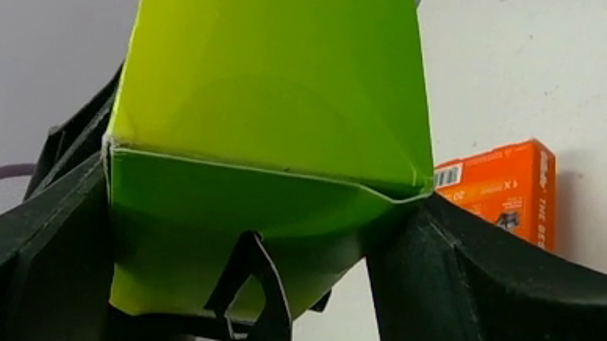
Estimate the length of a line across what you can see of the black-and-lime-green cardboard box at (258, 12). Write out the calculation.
Actual size ≈ 5.0 cm
Edge pixels: (138, 12), (415, 12)
Size in the image = 415 - 138 = 277 px
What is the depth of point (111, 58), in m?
0.64
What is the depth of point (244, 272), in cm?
12.2
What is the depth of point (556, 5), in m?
0.55
